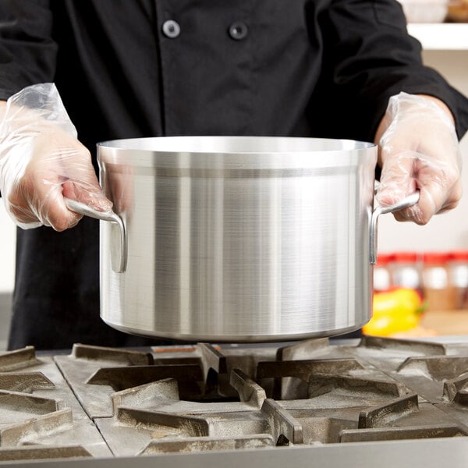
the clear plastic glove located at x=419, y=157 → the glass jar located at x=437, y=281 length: 1.07 m
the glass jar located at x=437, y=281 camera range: 2.31 m
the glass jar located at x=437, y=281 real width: 0.05 m
